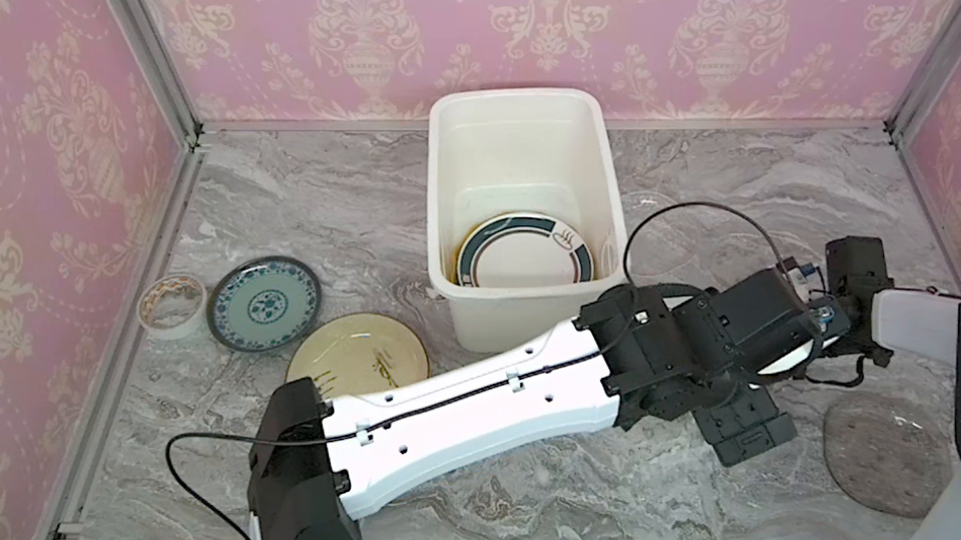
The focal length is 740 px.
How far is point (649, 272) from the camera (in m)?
1.065
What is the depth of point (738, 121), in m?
1.280
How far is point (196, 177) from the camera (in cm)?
119.8
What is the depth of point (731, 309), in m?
0.519
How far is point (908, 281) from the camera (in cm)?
104.7
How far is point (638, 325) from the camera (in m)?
0.489
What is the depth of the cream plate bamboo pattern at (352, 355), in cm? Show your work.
Physical span ≈ 17.7 cm
Opposite edges: (283, 372), (420, 338)
Apparent span = √((420 − 283)² + (372 − 338)²) = 141 px
Depth = focal length × physical span ÷ apparent span = 740 × 17.7 ÷ 141 = 92.9 cm
